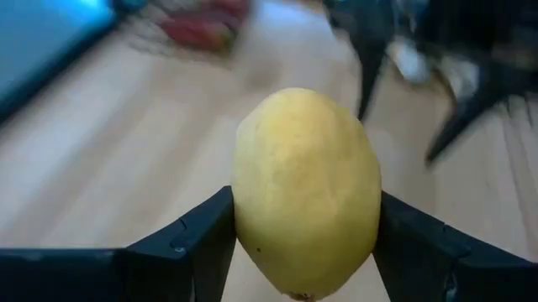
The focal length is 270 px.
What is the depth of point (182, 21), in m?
0.405
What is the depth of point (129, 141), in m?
0.321
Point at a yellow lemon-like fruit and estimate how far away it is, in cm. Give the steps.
Position in the image: (307, 179)
Edges: (234, 194), (380, 194)
Apparent span = 380 - 234 = 146 px
Actual span ≈ 4.9 cm
Distance = focal length × actual span / apparent span = 270 × 4.9 / 146 = 9.1 cm
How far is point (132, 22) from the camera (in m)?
0.444
